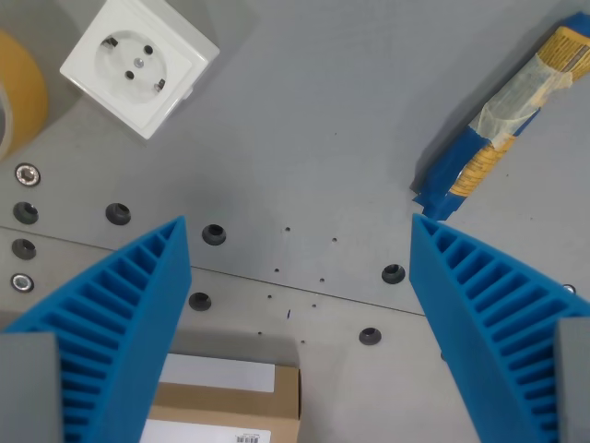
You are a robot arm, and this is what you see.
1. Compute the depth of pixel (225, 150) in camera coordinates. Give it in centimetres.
38.7 cm
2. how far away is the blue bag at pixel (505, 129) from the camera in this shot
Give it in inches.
13.5 in
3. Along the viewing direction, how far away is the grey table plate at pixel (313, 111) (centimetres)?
37.5 cm
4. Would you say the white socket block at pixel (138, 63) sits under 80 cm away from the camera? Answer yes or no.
yes
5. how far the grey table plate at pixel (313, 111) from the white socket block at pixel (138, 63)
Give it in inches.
4.5 in
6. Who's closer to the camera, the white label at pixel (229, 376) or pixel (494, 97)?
pixel (494, 97)
